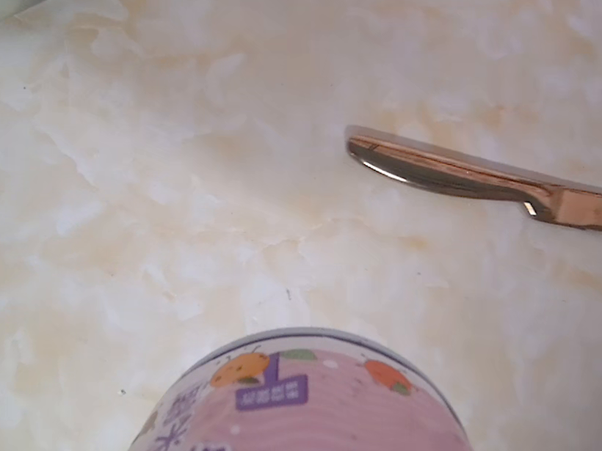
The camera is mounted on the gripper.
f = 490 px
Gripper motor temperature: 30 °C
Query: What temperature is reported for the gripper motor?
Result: 30 °C
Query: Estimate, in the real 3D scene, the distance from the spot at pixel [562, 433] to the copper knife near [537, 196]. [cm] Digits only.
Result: 11.8
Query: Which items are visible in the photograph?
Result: A metallic knife and a pink-and-white container
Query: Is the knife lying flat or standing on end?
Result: Lying flat
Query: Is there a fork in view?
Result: No, there is no fork in view.
